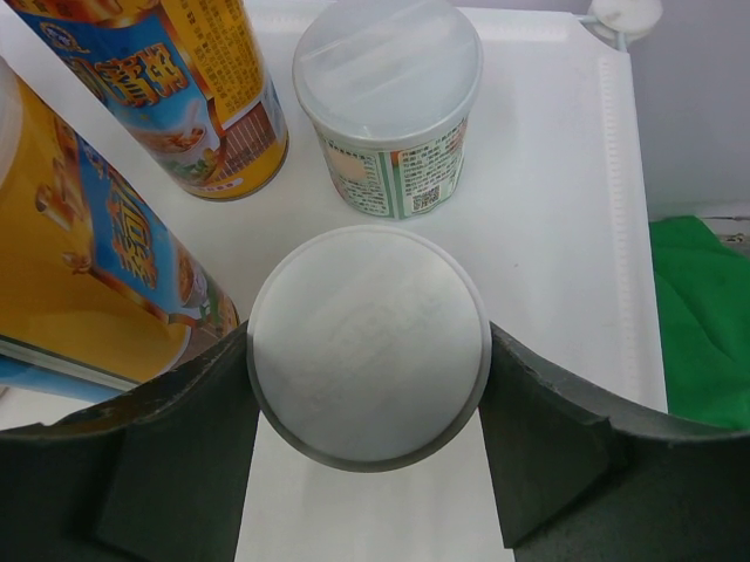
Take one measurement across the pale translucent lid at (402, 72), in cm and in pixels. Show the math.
Physical size ~ 6.5 cm
Endpoints: (293, 72), (479, 72)
Size in pixels = 479 - 293 = 186 px
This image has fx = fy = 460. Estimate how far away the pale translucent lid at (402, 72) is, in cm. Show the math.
Distance = focal length * physical size / size in pixels = 460 * 6.5 / 186 = 16.1 cm
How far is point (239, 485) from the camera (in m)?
0.117
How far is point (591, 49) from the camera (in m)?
0.236
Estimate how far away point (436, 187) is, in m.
0.194
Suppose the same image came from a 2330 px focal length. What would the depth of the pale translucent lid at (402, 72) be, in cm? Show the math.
Distance = focal length * physical size / size in pixels = 2330 * 6.5 / 186 = 81.4 cm
